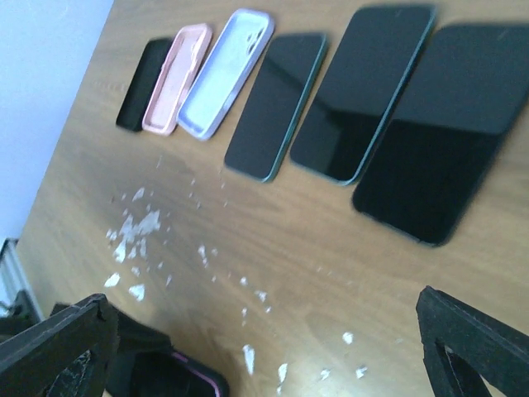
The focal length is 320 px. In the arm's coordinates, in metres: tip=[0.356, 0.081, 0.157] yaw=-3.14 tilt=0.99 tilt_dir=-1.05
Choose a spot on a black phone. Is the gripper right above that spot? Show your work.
Black phone: pixel (464, 98)
Spot straight below the gripper: (404, 313)
Error right in the picture ≈ 0.059 m
Error up in the picture ≈ 0.129 m
Picture right, in the arm's axes = (cos(yaw), sin(yaw)) = (cos(-3.14), sin(-3.14)) = (-1.000, -0.002)
Picture up, in the arm's axes = (-sin(yaw), cos(yaw)) = (0.002, -1.000)
Move = error right * picture right + error up * picture up = 0.059 * (-1.000, -0.002) + 0.129 * (0.002, -1.000) = (-0.059, -0.129) m
Goal = tip + move = (0.356, 0.081) + (-0.059, -0.129) = (0.297, -0.048) m
Length of the move = sqrt((-0.059)^2 + (-0.129)^2) = 0.142 m
Lined up (within 0.02 m)? 0.142 >= 0.02, so no
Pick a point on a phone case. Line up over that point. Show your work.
Phone case: pixel (186, 53)
Spot straight below the gripper: (404, 313)
Error right in the picture ≈ -0.235 m
Error up in the picture ≈ 0.340 m
Picture right, in the arm's axes = (cos(yaw), sin(yaw)) = (cos(-3.14), sin(-3.14)) = (-1.000, -0.002)
Picture up, in the arm's axes = (-sin(yaw), cos(yaw)) = (0.002, -1.000)
Move = error right * picture right + error up * picture up = -0.235 * (-1.000, -0.002) + 0.340 * (0.002, -1.000) = (0.236, -0.340) m
Goal = tip + move = (0.356, 0.081) + (0.236, -0.340) = (0.592, -0.259) m
Length of the move = sqrt(0.236^2 + (-0.340)^2) = 0.414 m
Lined up before the move (within 0.02 m)? 0.414 >= 0.02, so no
